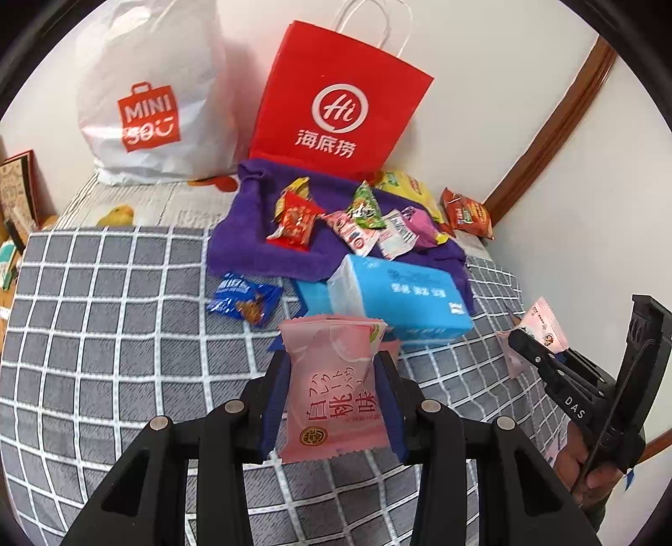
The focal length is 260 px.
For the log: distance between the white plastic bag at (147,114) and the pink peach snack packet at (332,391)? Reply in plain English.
Measured point to point, the white plastic bag at (147,114) and the pink peach snack packet at (332,391) are 36.9cm apart.

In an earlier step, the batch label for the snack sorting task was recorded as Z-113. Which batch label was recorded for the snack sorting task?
Z-113

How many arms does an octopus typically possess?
An octopus typically possesses eight arms.

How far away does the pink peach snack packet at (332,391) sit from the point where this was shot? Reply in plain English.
The camera sees the pink peach snack packet at (332,391) at a depth of 10.7cm.

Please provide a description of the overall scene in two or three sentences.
A surface covered with a grey and white checked cloth holds a purple cloth, a blue and white package and an assortment of small wrapped snacks. A white plastic bag and a red bag stand at the back against a pale wall. A black gripper in the foreground holds a pink packet, while a hand at the right holds a second black gripping device.

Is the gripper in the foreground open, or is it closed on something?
Closed on a packet

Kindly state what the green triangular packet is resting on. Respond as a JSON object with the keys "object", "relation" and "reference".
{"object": "green triangular packet", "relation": "on", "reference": "purple cloth"}

